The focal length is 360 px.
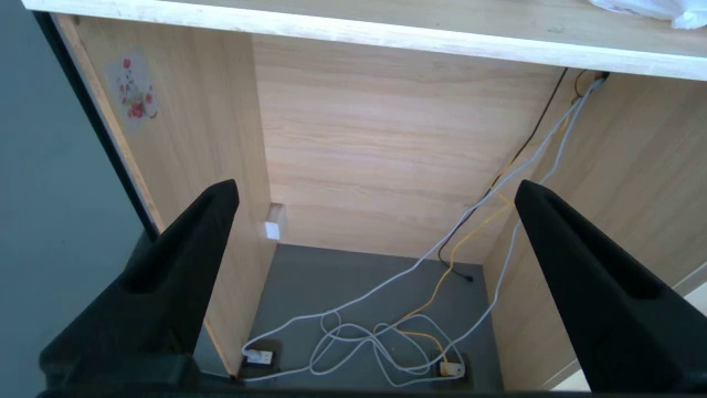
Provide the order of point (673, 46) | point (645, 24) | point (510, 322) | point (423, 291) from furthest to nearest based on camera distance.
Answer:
point (423, 291) → point (510, 322) → point (645, 24) → point (673, 46)

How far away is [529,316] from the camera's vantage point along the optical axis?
40.37 inches

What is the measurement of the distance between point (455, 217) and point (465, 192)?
0.357 ft

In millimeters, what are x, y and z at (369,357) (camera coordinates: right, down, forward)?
(45, 451, 1146)

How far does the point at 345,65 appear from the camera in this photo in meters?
0.870

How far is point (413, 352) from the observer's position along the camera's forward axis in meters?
1.164

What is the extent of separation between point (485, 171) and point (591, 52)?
80.2 cm

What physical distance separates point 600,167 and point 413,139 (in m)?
0.432

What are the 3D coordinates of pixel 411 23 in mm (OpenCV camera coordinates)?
(45, -147, 294)

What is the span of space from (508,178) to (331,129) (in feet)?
1.717

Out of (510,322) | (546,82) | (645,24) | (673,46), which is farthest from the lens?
(510,322)

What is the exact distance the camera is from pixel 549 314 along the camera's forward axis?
3.075ft

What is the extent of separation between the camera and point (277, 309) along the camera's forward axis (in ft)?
4.006

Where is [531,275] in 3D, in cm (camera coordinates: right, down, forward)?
(48.7, 18.1, 103.0)

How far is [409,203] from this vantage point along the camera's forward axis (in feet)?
3.884

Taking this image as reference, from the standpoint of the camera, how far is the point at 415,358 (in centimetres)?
115.2

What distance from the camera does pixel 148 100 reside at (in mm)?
464

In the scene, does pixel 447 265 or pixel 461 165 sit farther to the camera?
pixel 447 265

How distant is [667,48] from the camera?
304 mm

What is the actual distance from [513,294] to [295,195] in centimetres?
72.9

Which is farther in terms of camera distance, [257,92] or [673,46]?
[257,92]

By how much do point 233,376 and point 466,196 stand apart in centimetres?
84.7
